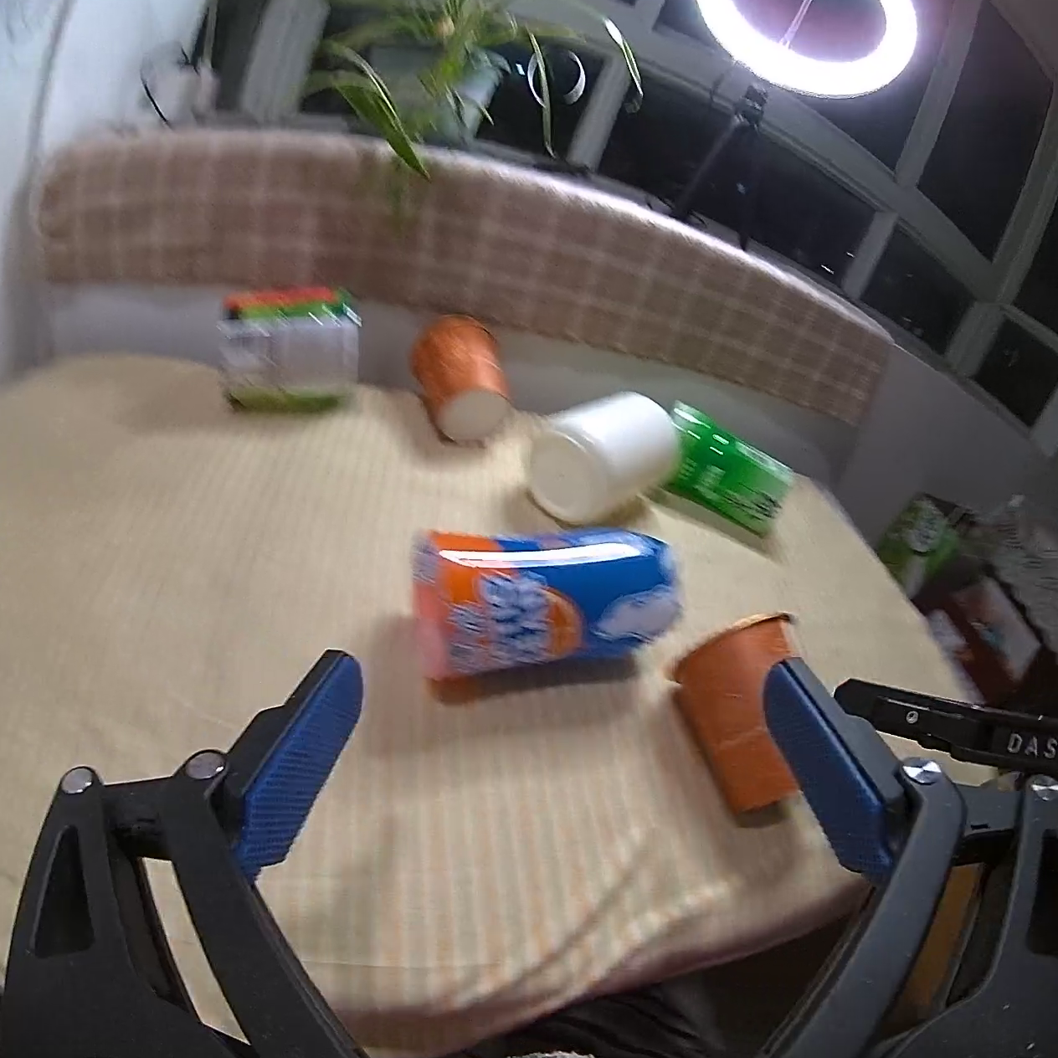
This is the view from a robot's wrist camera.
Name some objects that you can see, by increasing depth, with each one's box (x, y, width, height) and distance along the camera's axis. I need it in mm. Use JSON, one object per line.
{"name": "blue and orange can", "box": [413, 529, 268, 152], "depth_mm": 201}
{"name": "orange paper cup", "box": [672, 614, 126, 200], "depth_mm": 230}
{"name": "white plastic bottle", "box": [528, 393, 152, 131], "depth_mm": 313}
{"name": "orange paper cup", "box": [411, 316, 100, 126], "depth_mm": 361}
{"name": "plaid cushion", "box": [37, 131, 855, 293], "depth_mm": 377}
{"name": "green can", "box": [667, 402, 126, 133], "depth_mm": 402}
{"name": "white and green package", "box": [877, 495, 84, 103], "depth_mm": 712}

